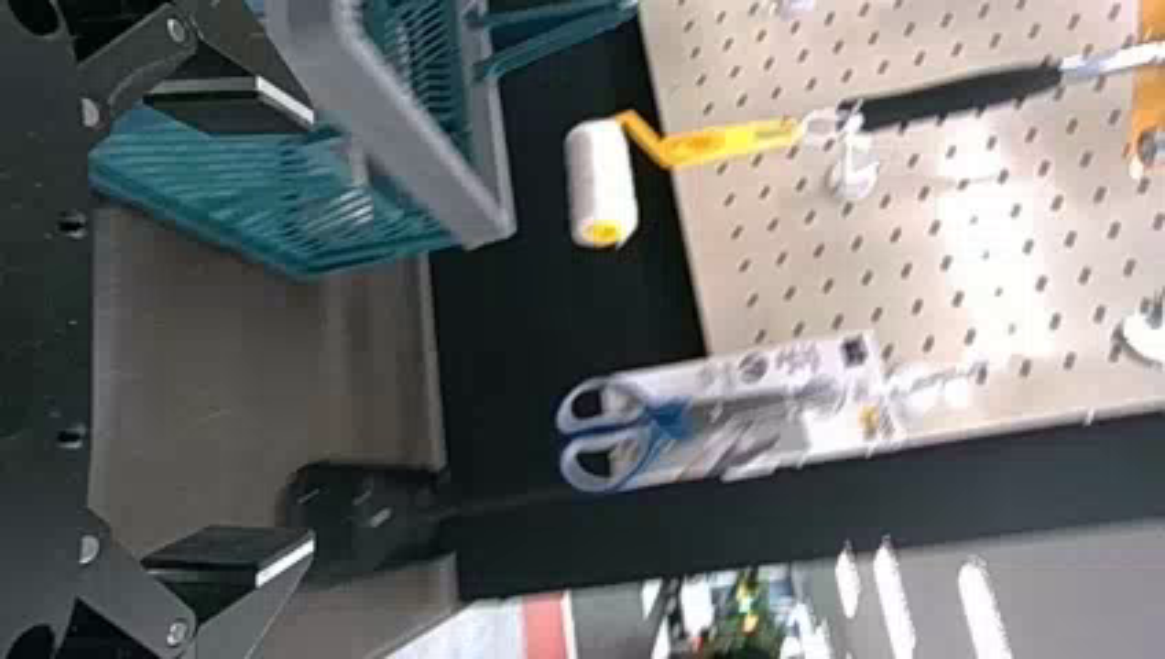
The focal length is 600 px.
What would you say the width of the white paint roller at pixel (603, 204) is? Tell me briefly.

Looks like 4 cm.

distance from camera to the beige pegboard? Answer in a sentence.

That's 44 cm.

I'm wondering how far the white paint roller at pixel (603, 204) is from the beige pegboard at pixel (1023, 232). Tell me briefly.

Estimated: 32 cm.

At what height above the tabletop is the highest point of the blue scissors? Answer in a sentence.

It reaches 31 cm.

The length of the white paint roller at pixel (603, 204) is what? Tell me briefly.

Probably 9 cm.

